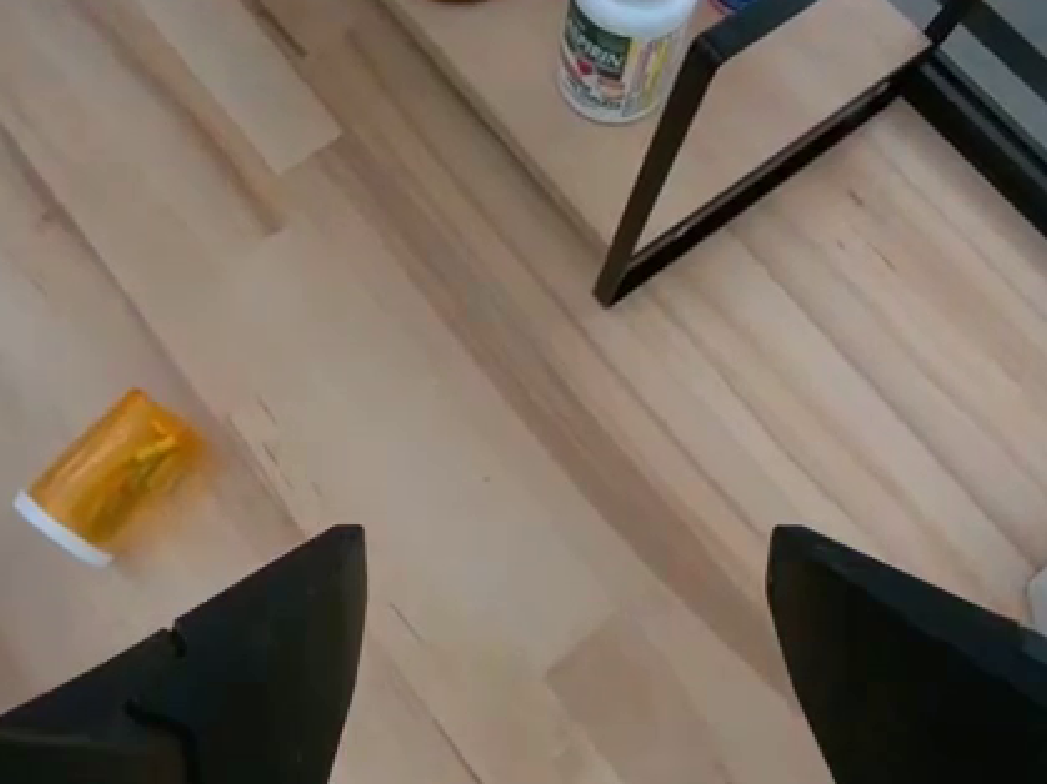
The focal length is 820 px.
**I'm curious how long the small orange medicine bottle at pixel (126,463) is. Answer in a sentence.**
I'd put the small orange medicine bottle at pixel (126,463) at 2.7in.

**What's the camera's distance to the white cap at pixel (26,508)? Answer in a sentence.**
It's about 12.5in away.

**Check whether the width of the small orange medicine bottle at pixel (126,463) is under 2in. (Y/N)**
Y.

